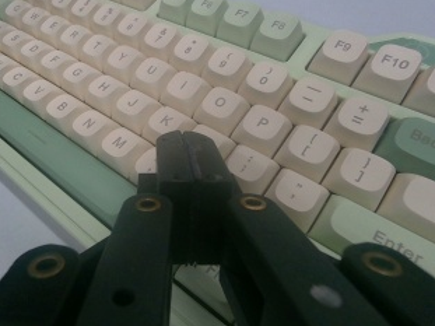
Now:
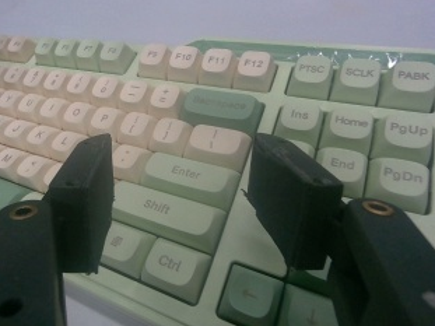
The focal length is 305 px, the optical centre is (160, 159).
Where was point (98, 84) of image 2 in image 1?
[256, 71]
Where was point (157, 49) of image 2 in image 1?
[351, 41]
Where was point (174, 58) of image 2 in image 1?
[379, 60]
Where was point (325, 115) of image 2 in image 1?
out of view
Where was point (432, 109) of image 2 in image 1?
out of view
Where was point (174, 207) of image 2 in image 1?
hidden
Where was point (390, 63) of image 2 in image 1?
out of view
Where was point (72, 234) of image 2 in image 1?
on the gripper
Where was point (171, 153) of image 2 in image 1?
[362, 203]
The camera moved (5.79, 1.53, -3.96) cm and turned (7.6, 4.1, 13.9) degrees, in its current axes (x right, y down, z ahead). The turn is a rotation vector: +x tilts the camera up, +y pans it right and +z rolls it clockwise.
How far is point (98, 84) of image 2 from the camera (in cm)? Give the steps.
In image 1: (256, 71)
Lens distortion: small
Corrected for the turn = (256, 71) rotated by (-7.6, -4.1, -13.9) degrees = (212, 98)
Disparity in x = 212 - 98 = 114 px
Pixels from centre = 212 - 160 = 52 px
Depth = (focal length · move right - pixels from centre · move ahead) / disparity = (305 · 5.79 - 52 · (-3.96)) / 114 = (1765.95 - (-205.92)) / 114 = 1971.87 / 114 = 17.3 cm
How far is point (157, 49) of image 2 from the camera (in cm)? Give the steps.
In image 1: (351, 41)
Lens distortion: small
Corrected for the turn = (351, 41) rotated by (-7.6, -4.1, -13.9) degrees = (288, 53)
Disparity in x = 288 - 157 = 131 px
Pixels from centre = 288 - 160 = 128 px
Depth = (focal length · move right - pixels from centre · move ahead) / disparity = (305 · 5.79 - 128 · (-3.96)) / 131 = (1765.95 - (-506.88)) / 131 = 2272.83 / 131 = 17.3 cm
